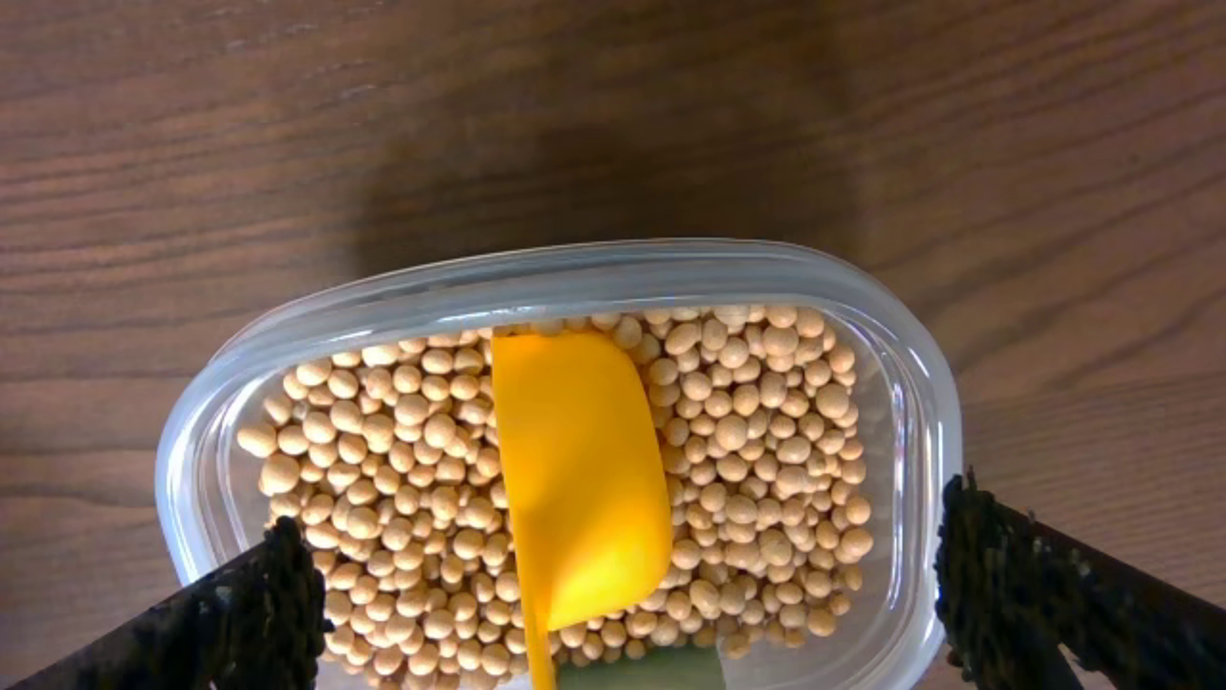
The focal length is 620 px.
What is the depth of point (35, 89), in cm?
16.5
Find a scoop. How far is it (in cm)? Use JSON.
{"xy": [577, 432], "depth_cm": 13.0}
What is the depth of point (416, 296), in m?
0.117
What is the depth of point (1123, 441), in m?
0.208
